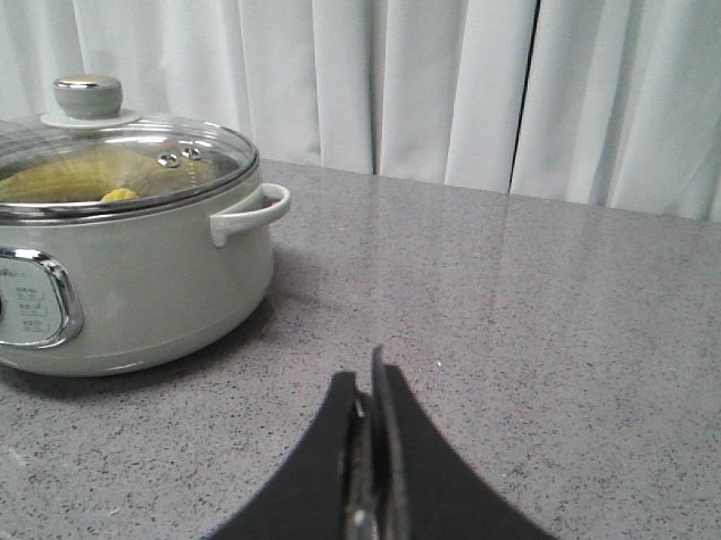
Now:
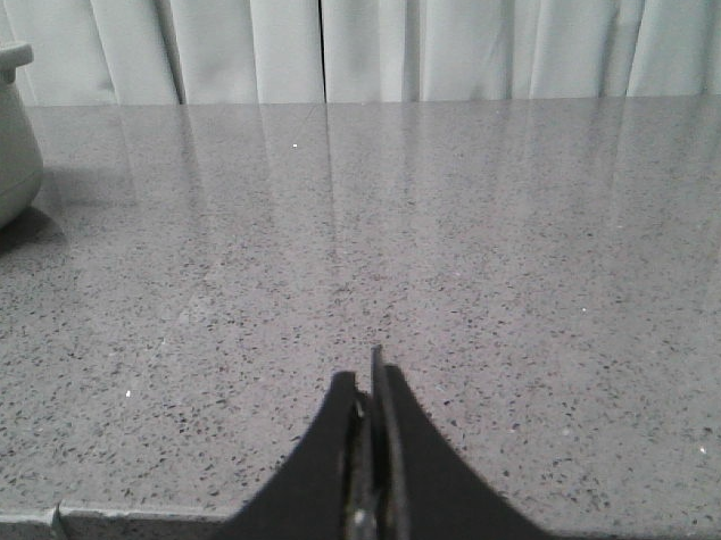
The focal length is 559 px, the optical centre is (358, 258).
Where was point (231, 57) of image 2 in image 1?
[427, 140]
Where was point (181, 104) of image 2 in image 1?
[374, 174]
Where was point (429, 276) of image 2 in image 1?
[599, 473]
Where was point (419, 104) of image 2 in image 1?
[604, 209]
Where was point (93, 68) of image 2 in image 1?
[307, 133]
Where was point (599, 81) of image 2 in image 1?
out of view
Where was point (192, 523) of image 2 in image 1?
out of view
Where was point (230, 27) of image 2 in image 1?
[432, 115]
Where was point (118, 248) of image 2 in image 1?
[325, 362]
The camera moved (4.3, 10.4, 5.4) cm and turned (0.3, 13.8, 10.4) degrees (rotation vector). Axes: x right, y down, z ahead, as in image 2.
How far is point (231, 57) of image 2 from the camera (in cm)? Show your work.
Same point in image 1: (427, 140)
Lens distortion: small
With the camera's turn undone = (427, 140) rotated by (-0.3, -13.8, -10.4) degrees = (270, 144)
Shift in y = 144 - 57 = 87 px
Pixels from centre = 144 - 258 = -114 px
Depth = (focal length * move down - pixels from centre * move ahead) / shift = (559 * 10.4 - (-114) * 5.4) / 87 = (5813.6 - (-615.6)) / 87 = 6429.2 / 87 = 73.9 cm
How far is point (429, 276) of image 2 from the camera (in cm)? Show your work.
Same point in image 1: (599, 473)
Lens distortion: small
With the camera's turn undone = (599, 473) rotated by (-0.3, -13.8, -10.4) degrees = (484, 428)
Shift in y = 428 - 276 = 152 px
Pixels from centre = 428 - 258 = 170 px
Depth = (focal length * move down - pixels from centre * move ahead) / shift = (559 * 10.4 - 170 * 5.4) / 152 = (5813.6 - 918) / 152 = 4895.6 / 152 = 32.2 cm
